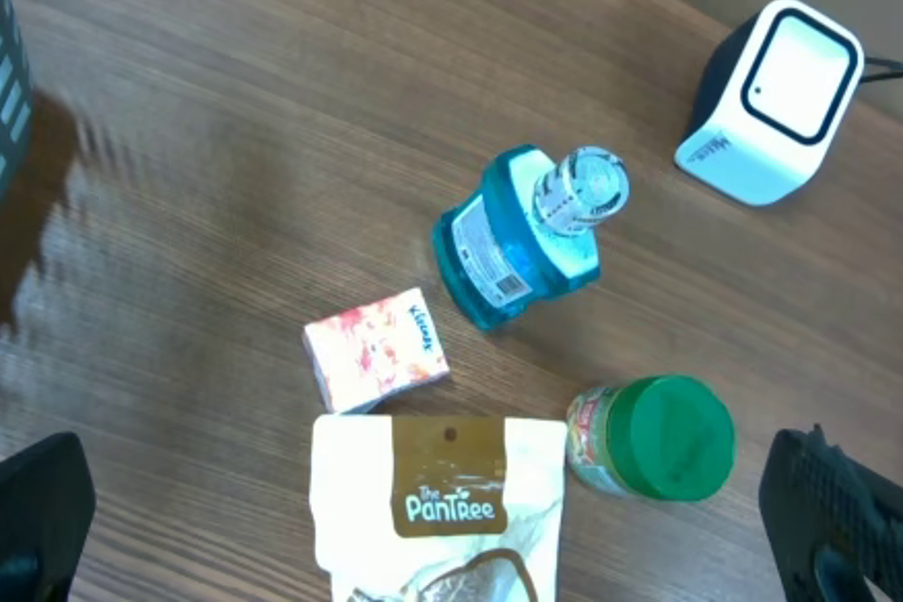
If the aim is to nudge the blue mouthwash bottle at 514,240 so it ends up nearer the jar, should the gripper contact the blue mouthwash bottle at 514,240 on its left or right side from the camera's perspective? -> left
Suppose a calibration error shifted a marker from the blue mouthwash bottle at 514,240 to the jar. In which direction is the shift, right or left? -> right
